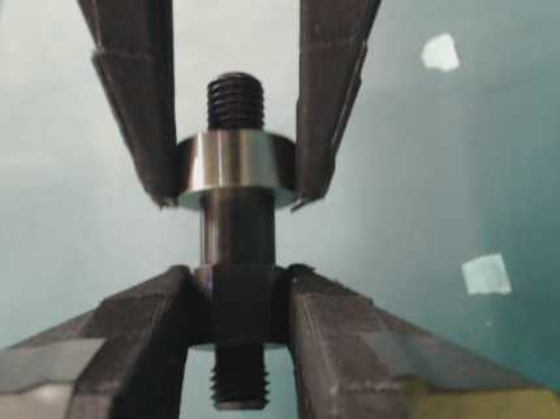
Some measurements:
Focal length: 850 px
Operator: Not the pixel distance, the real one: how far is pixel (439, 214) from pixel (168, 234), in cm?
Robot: 8.8
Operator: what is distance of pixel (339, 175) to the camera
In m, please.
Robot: 0.276
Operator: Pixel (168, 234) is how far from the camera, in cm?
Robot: 28.0
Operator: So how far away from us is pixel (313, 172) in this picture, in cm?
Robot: 16.0
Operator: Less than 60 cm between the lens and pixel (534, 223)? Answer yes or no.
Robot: yes
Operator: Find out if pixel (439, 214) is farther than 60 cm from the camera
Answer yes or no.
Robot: no
